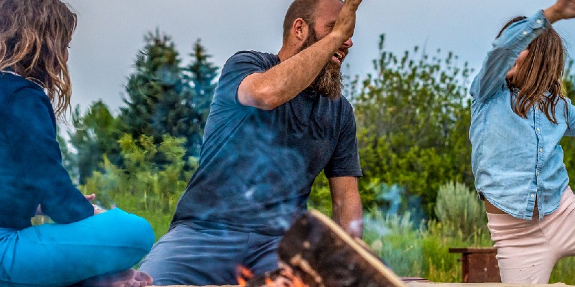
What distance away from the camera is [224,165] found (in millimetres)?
3732

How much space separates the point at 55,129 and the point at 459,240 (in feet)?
22.4

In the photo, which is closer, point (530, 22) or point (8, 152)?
point (8, 152)

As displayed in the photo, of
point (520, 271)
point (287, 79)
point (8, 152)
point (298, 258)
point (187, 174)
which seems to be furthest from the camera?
point (187, 174)

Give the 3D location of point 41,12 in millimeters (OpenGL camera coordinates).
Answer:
(-825, 440, -3056)

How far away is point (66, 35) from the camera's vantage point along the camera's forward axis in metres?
3.13

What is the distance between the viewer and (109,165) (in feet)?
32.5

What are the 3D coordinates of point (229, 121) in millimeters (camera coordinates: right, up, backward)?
(-241, 90, -3784)

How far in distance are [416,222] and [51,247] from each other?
8521mm

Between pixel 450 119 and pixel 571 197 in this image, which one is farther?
pixel 450 119

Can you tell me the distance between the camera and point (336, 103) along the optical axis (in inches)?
155

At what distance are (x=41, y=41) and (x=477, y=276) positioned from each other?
290 centimetres

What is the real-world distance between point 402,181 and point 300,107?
7992mm

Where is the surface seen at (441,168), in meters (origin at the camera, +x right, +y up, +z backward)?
(1.96, -0.32, -11.70)

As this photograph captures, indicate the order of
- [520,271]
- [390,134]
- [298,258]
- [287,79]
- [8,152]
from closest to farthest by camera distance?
[298,258] < [8,152] < [287,79] < [520,271] < [390,134]

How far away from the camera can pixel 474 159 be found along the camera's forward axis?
4.18 meters

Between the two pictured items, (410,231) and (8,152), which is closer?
(8,152)

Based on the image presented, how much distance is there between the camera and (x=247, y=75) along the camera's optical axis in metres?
3.68

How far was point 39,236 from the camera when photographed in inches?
113

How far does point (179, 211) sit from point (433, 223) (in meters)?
6.70

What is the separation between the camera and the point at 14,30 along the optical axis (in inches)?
117

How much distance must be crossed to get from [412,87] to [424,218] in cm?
232

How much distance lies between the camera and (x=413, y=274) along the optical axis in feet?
24.7
